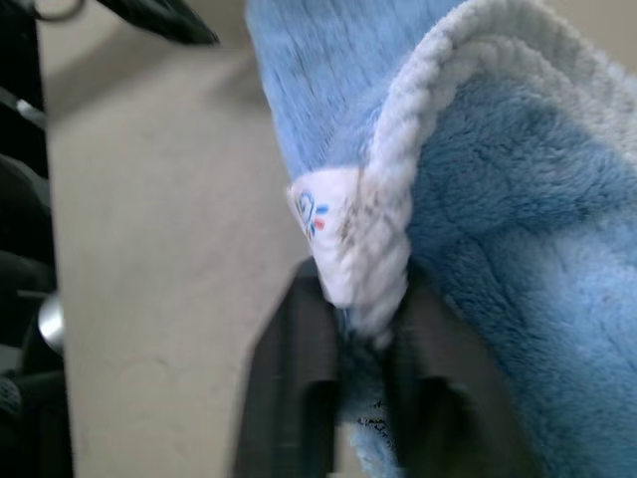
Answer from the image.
1. i need the depth for the point at (350, 373)
A: 37 mm
B: 65 mm
C: 116 mm
B
2. The point at (615, 409) — depth?
A: 117 mm
B: 51 mm
C: 77 mm
C
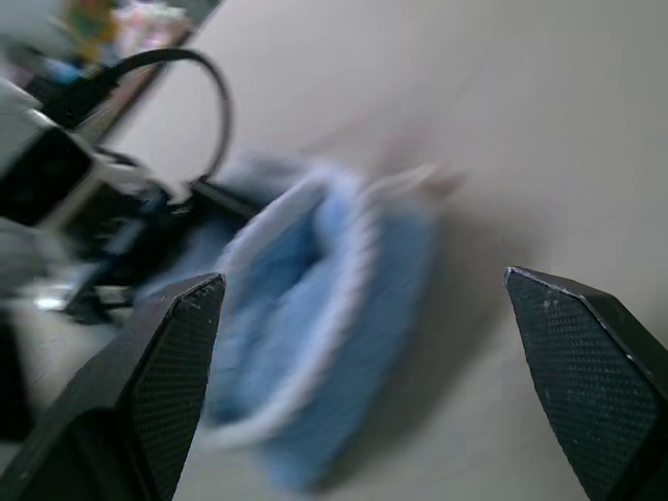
3. i need the depth for the point at (658, 359)
A: 62 mm
B: 114 mm
A
4. The point at (170, 219) — depth?
A: 191 mm
B: 126 mm
A
